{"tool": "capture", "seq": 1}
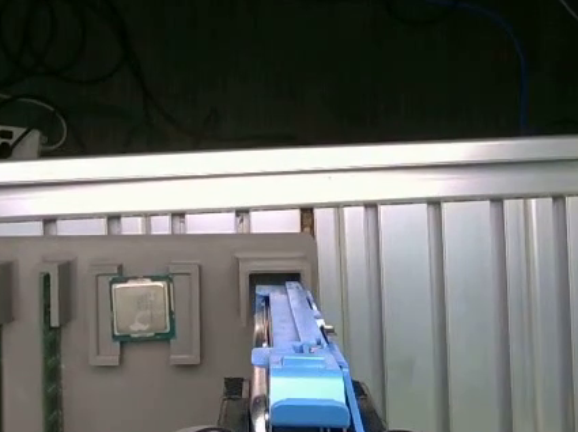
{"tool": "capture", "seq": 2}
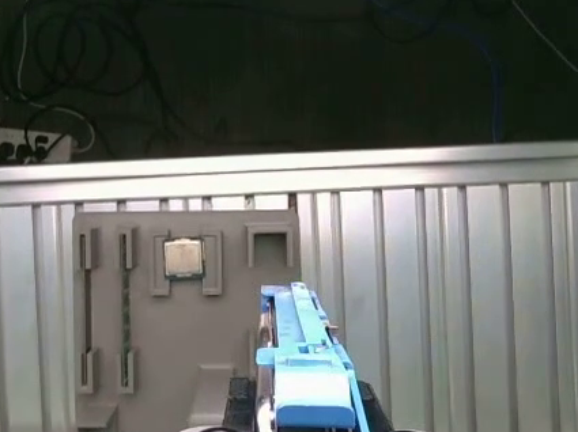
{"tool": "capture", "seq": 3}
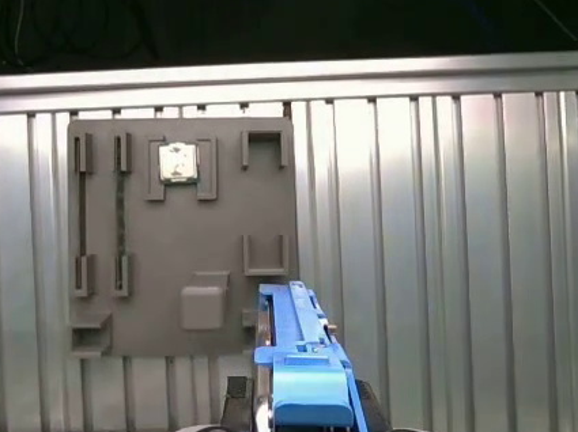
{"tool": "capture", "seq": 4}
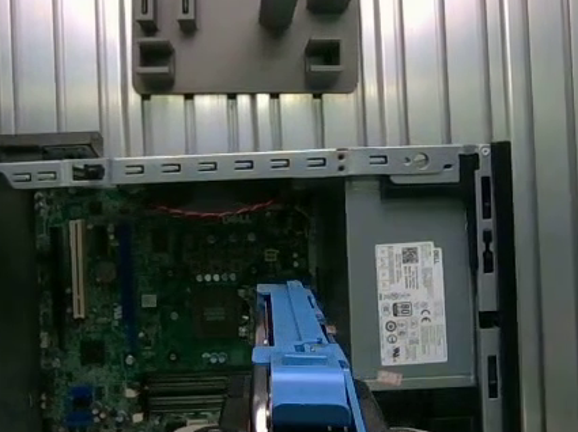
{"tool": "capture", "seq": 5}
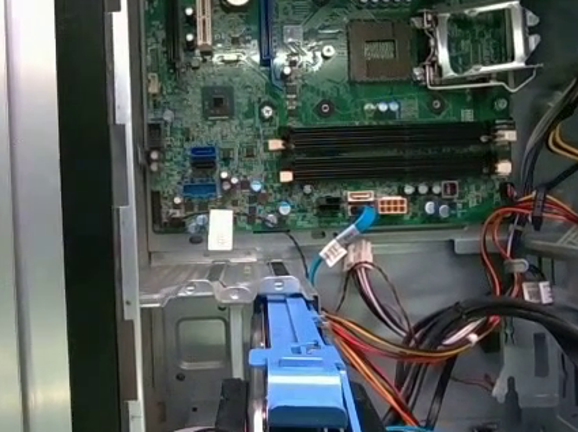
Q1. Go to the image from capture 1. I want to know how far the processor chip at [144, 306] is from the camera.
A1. Roughly 30.9 centimeters.

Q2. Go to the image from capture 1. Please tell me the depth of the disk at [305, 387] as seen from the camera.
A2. Roughly 12.3 centimeters from the viewpoint.

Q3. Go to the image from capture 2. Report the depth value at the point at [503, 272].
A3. Estimated at 52.4 centimeters.

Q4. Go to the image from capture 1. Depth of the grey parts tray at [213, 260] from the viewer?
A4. About 32.4 centimeters.

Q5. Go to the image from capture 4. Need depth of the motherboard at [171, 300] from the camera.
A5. Roughly 47.7 centimeters.

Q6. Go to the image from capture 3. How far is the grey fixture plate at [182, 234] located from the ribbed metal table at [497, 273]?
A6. Looks like 29.8 centimeters.

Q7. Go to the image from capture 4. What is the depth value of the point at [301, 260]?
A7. Somewhere near 48.3 centimeters.

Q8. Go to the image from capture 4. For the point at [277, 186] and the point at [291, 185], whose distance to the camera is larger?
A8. The point at [291, 185] sits farther back.

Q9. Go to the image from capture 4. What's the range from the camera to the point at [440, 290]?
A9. Roughly 35.1 centimeters from the viewpoint.

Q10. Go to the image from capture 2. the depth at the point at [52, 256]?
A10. Looks like 48.9 centimeters.

